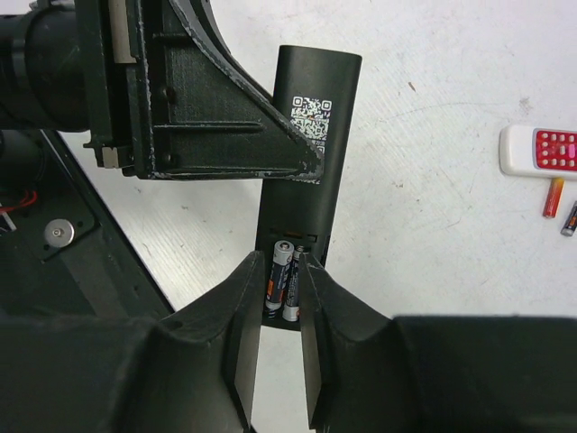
1. With image rows numbered from the top starting at zero, is the row number of the battery near (283, 252) larger than that of the remote?
yes
2. To hide the remote, which half of the photo should you cover, the right or left?
right
3. Which way in the image would the battery near (283, 252) need to slide to cover the remote, right or left?
right
4. If you read the image row by row starting at the bottom edge, which of the battery near (283, 252) or the remote comes up first?
the battery
